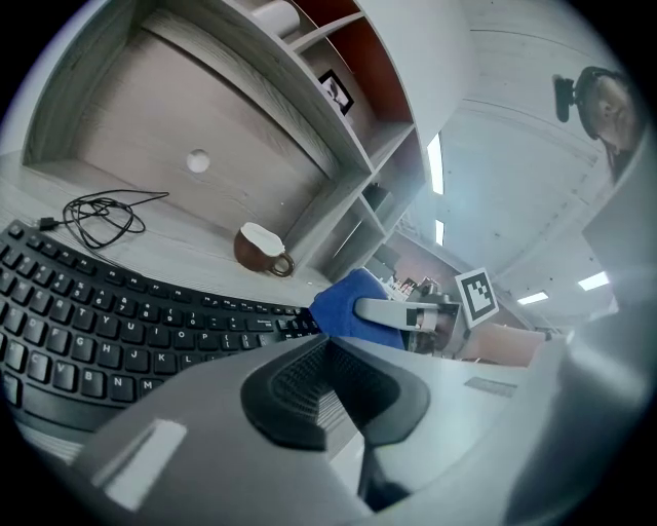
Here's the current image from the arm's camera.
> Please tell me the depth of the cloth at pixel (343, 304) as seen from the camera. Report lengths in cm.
About 18.9 centimetres from the camera.
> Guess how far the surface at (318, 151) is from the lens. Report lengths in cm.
Close to 35.3 centimetres.
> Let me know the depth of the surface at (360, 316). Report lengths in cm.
18.2 centimetres from the camera.
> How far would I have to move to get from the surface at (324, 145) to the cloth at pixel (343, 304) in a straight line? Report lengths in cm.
Approximately 39.1 centimetres.
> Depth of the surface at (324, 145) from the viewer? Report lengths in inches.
It's 13.7 inches away.
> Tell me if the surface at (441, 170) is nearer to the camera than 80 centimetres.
no
